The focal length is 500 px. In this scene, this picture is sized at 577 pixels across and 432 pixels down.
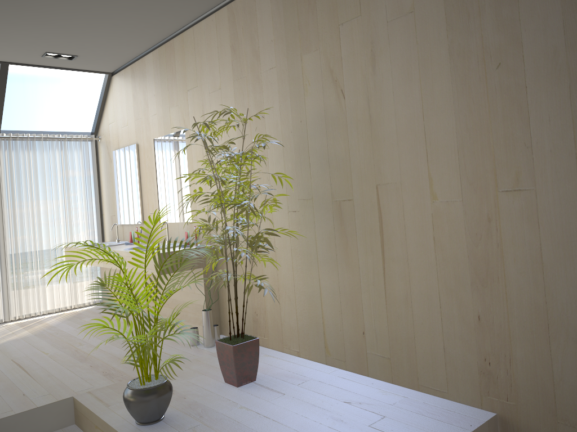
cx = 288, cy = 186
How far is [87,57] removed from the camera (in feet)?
16.9

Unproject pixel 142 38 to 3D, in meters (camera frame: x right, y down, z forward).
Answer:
(-1.38, -1.40, 4.74)

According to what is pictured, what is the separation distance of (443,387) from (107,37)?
13.2ft

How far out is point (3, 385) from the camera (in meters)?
3.44

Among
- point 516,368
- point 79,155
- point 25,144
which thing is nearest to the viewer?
point 516,368

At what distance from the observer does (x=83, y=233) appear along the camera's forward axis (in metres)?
6.02

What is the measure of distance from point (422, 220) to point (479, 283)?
435mm

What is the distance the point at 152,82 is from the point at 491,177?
3694 millimetres

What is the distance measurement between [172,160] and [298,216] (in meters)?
1.87

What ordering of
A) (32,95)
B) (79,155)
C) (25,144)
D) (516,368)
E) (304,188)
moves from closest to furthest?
(516,368)
(304,188)
(25,144)
(79,155)
(32,95)

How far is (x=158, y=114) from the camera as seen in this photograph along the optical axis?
5.01m

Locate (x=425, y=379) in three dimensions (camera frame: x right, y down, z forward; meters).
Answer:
(0.75, 1.06, 2.74)

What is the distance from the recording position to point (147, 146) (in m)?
5.22

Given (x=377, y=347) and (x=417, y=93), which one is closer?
(x=417, y=93)

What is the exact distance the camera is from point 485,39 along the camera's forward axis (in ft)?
7.84

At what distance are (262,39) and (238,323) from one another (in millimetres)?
2034

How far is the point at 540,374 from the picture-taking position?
7.45ft

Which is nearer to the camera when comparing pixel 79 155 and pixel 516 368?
pixel 516 368

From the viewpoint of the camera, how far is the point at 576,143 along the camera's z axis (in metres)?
2.11

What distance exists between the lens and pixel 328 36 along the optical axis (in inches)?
125

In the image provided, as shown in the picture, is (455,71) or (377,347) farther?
(377,347)

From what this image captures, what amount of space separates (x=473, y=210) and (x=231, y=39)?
241cm

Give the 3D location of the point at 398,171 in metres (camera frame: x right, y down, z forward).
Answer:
(0.62, -0.08, 2.82)
